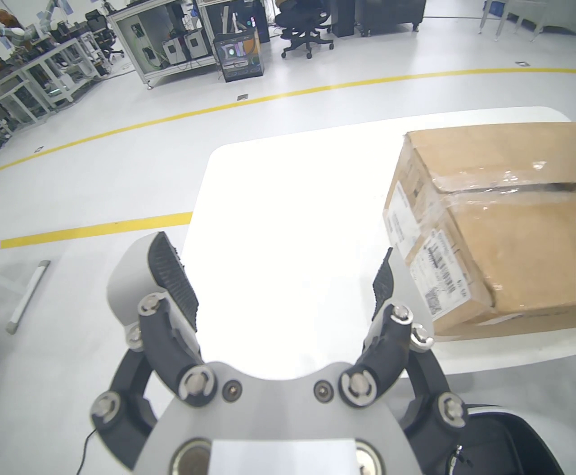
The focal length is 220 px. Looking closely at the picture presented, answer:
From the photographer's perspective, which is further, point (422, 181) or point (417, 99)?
point (417, 99)

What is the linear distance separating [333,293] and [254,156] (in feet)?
1.410

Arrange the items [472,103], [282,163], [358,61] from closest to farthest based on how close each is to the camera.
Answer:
[282,163]
[472,103]
[358,61]

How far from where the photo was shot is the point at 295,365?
0.990ft

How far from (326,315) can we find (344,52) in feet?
11.429

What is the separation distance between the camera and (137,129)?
226.6cm

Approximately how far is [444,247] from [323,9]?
3655 mm

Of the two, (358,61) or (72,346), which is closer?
(72,346)

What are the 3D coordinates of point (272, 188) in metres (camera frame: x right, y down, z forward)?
(-0.017, -0.124, 0.510)

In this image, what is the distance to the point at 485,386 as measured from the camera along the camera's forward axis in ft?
2.315

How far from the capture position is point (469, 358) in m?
0.267

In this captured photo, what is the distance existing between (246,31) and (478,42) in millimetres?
2846

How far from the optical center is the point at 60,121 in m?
2.959

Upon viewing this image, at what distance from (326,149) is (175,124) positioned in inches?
88.63

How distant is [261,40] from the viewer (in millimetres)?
3282

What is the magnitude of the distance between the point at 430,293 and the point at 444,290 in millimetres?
30

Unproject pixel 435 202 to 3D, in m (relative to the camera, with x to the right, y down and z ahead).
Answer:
(0.169, -0.042, 0.229)

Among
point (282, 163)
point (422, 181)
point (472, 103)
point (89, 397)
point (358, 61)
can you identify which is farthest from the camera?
point (358, 61)

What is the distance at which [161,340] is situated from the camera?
70 millimetres

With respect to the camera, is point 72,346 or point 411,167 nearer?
point 411,167

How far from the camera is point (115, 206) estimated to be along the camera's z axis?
158.8 cm

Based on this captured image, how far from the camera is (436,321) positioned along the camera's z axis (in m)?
0.240

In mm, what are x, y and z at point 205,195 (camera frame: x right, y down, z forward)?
(-189, -115, 541)
